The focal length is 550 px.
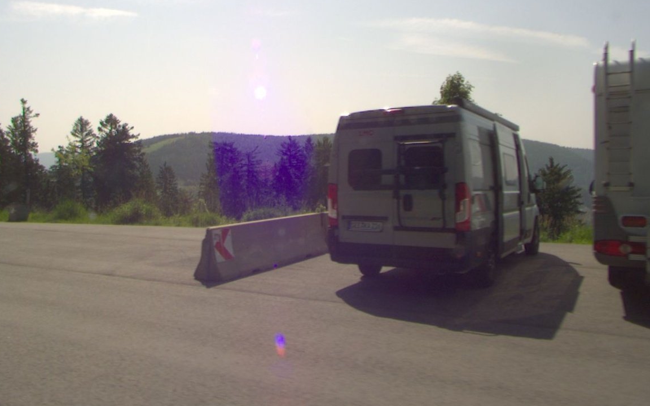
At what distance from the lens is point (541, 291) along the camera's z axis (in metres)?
8.12

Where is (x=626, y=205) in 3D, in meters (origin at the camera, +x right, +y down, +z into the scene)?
(3.46, 0.02, 6.85)

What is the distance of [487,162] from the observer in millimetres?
8371

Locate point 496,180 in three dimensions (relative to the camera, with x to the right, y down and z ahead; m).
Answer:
(2.53, -0.33, 8.61)

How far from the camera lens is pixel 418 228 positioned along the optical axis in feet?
24.8

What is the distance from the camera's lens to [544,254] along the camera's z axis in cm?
1233

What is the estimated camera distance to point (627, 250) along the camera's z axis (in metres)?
6.81

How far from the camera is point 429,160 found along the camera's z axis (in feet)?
24.6

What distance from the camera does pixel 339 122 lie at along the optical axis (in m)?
8.10

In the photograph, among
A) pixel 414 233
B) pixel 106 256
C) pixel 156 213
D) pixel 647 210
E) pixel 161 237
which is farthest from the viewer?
pixel 156 213

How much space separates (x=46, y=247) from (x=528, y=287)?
34.1 ft

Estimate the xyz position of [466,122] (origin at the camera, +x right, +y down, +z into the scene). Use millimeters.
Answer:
(1797, -1006, 7319)

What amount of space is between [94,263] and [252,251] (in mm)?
3153

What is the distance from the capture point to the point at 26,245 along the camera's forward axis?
1311cm

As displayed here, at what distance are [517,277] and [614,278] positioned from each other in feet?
4.34

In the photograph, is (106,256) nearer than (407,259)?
No

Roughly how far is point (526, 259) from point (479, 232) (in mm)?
4105

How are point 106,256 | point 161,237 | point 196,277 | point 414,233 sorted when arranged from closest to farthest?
point 414,233 → point 196,277 → point 106,256 → point 161,237

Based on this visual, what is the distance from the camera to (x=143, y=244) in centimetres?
1336

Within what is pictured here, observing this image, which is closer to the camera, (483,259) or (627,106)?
(627,106)

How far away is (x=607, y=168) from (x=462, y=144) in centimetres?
160

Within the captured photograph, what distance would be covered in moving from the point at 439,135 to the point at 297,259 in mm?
4389

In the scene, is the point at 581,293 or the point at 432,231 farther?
the point at 581,293
